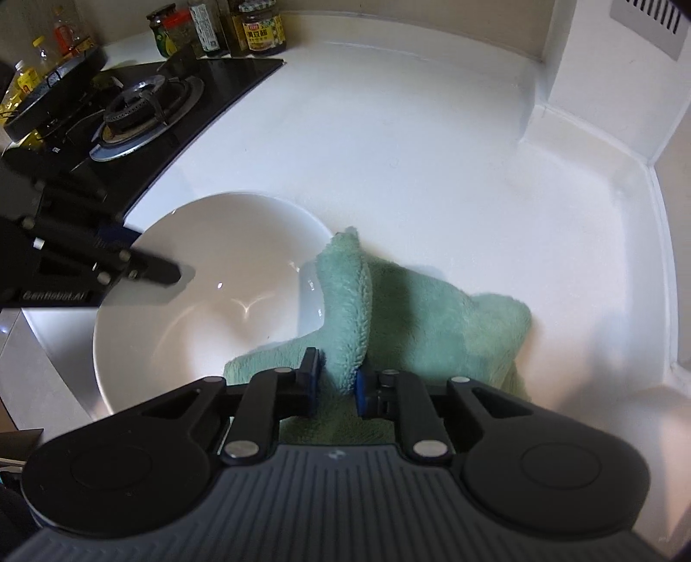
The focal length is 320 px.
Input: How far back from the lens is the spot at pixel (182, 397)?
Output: Around 2.9 in.
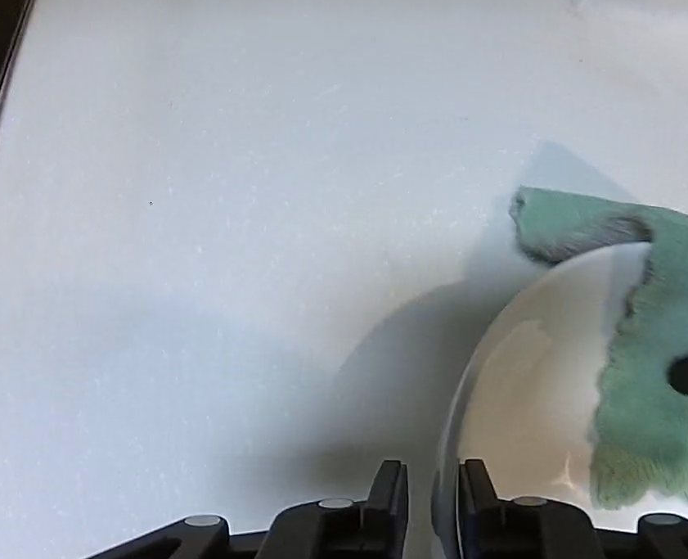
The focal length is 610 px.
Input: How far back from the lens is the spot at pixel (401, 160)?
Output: Around 11.0 in.
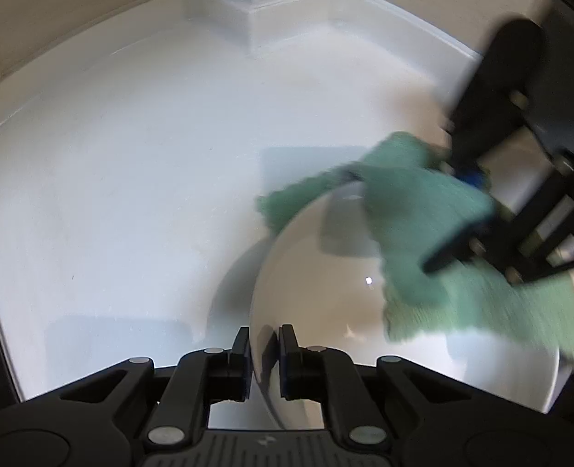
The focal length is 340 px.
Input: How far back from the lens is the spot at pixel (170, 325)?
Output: Around 8.6 in.
